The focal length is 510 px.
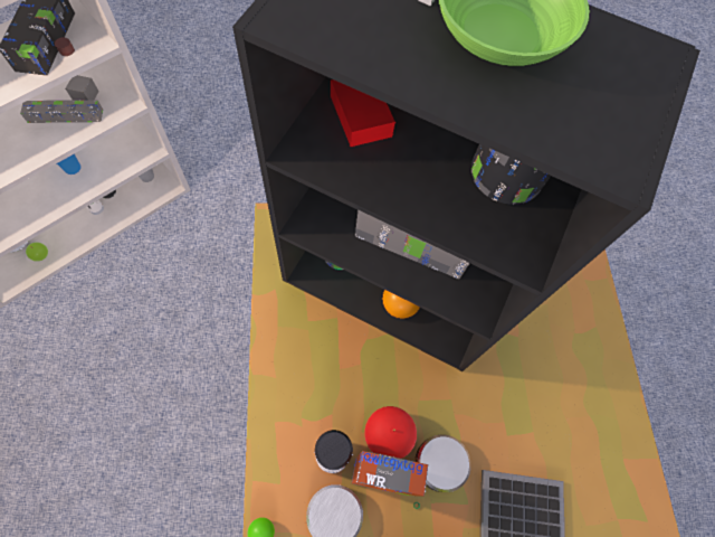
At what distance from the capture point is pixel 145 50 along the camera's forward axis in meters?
2.039

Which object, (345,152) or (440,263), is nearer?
(345,152)

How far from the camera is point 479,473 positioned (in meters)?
0.835

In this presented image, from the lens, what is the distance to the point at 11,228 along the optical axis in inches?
57.49

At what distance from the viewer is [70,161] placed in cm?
149.1

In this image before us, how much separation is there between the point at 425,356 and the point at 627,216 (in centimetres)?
55.2

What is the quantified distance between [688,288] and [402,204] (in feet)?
5.286

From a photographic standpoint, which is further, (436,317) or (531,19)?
(436,317)

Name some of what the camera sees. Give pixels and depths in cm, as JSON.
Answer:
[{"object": "bowl", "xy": [515, 27], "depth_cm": 44.2}, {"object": "box", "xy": [390, 473], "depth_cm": 67.5}, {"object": "can", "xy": [334, 512], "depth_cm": 76.8}, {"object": "block", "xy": [361, 114], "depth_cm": 59.9}]

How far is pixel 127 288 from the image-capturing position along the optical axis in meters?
1.648

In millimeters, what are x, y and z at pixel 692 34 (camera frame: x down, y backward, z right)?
(-1028, -2262, 1470)

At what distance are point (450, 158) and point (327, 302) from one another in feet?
1.327

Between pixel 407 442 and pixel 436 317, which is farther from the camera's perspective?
pixel 436 317

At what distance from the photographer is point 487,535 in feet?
2.583

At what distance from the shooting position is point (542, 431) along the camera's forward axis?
86.7 centimetres

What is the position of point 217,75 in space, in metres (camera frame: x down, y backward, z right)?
(-0.753, -2.012, -0.548)

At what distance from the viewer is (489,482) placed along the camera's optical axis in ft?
2.672

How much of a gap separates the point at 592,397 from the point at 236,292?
111.9cm
